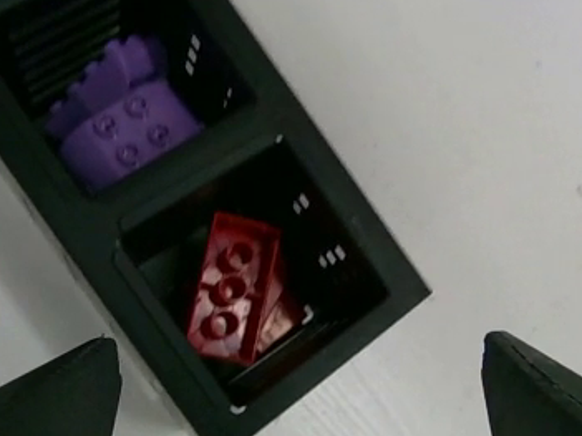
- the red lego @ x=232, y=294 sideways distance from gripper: 4 cm to the left
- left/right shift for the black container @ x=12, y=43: 12 cm to the left
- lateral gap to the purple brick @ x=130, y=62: 8 cm to the left
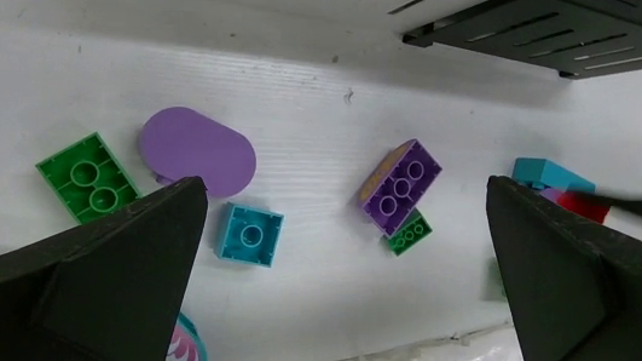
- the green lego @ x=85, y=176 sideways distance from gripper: 14 cm to the left
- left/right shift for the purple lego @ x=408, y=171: 4 cm to the right
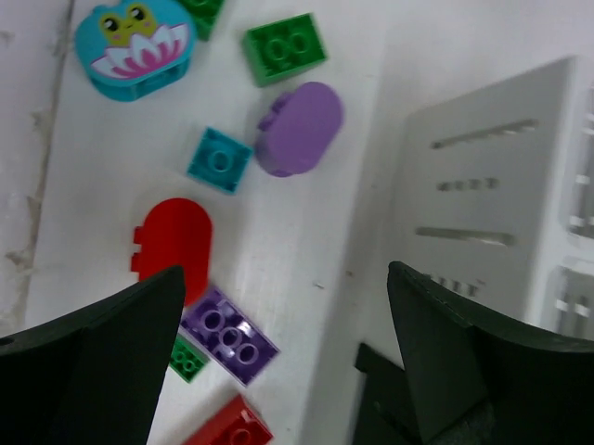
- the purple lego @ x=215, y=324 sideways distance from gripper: 5 cm to the left
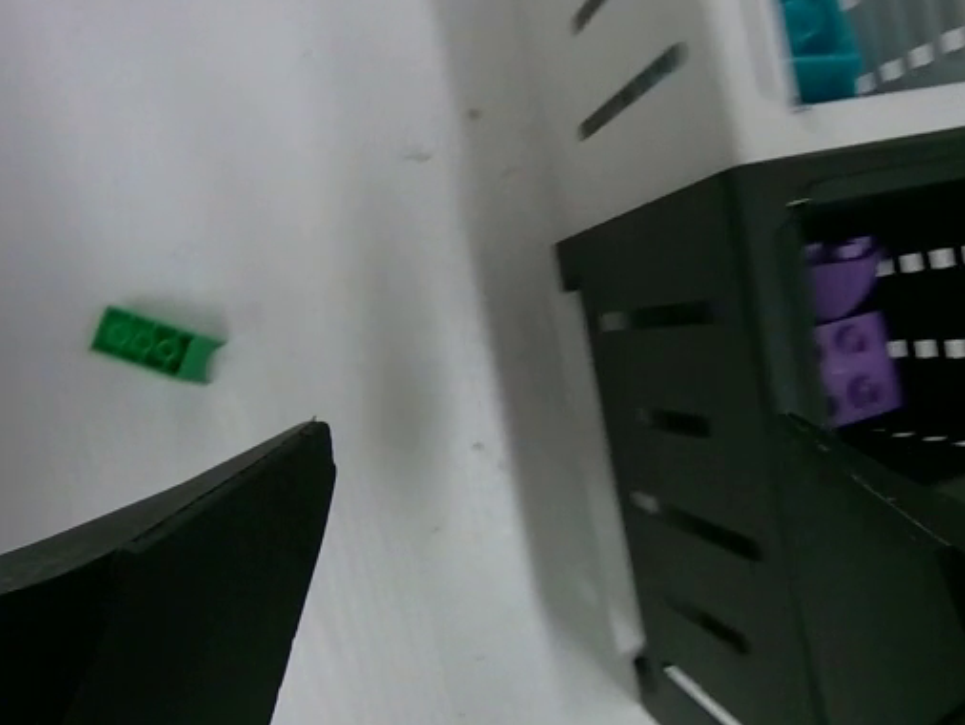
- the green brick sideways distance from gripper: 13 cm to the left
